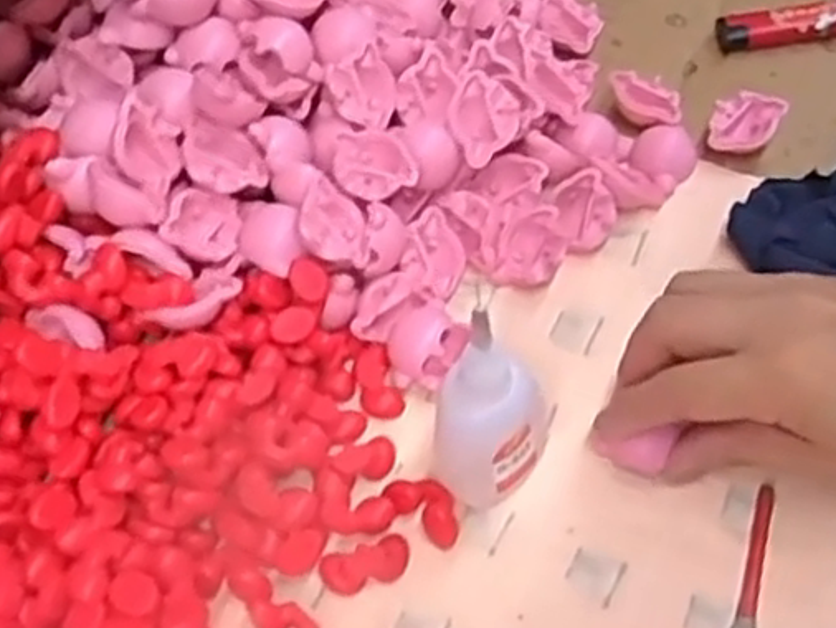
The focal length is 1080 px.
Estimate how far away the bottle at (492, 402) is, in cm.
35.9
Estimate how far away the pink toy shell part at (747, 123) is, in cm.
47.5
